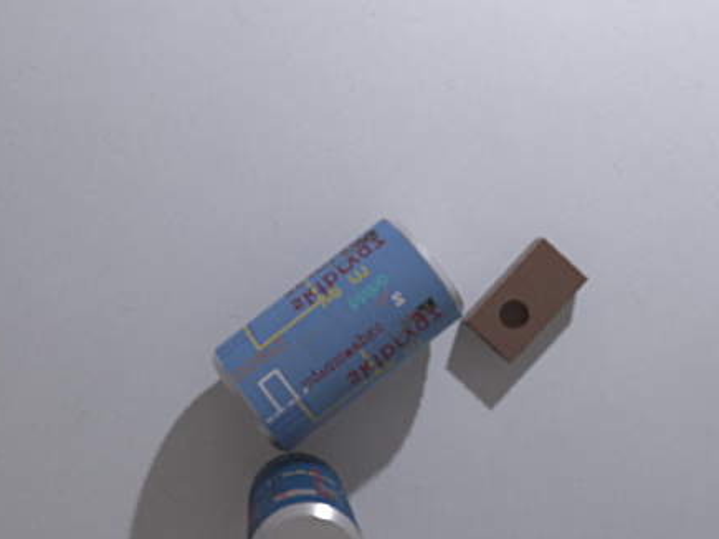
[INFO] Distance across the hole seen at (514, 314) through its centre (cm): 1.7 cm
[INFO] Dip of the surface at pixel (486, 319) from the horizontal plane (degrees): 0 deg
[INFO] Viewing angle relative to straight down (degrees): 6 deg
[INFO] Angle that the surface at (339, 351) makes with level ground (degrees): 8 deg
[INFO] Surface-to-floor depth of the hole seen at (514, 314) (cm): 1.0 cm
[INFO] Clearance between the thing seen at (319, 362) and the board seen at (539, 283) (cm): 1.0 cm
